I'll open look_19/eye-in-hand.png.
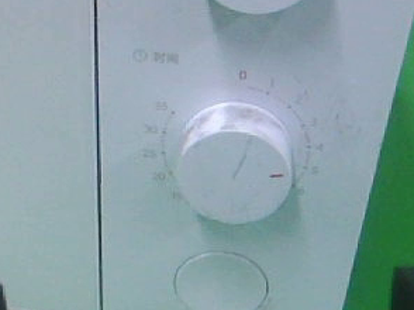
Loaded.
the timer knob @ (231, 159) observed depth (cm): 21.7
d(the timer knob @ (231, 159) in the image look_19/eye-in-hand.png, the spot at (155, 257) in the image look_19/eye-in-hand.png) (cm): 6.5
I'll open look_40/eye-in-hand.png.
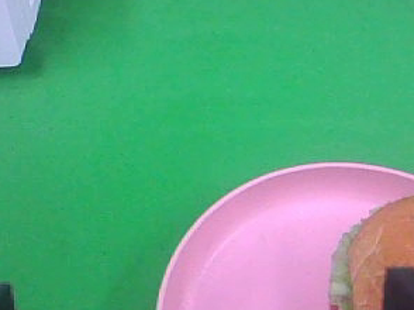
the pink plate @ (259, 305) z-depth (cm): 40.2
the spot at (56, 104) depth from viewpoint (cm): 51.5
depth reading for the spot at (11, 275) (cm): 42.2
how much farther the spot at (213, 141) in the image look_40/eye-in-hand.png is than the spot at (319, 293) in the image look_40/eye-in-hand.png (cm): 8.2
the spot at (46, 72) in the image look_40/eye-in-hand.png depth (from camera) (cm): 53.9
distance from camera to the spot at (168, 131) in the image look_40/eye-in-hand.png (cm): 49.7
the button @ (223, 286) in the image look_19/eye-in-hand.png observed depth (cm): 26.9
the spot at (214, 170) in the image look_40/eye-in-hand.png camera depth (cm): 47.3
